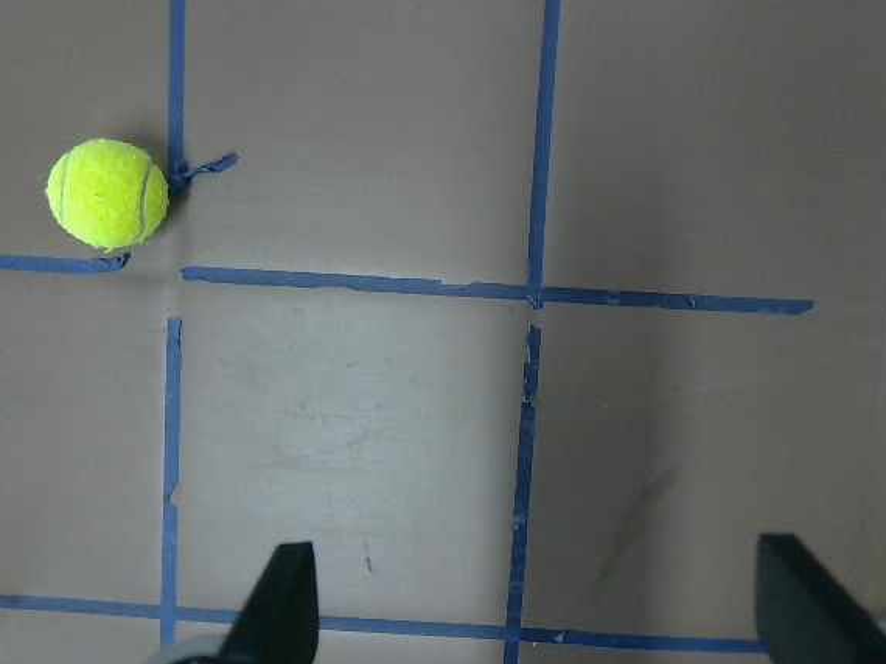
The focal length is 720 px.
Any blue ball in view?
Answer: No.
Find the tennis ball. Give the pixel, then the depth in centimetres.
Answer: (106, 195), 41 centimeters
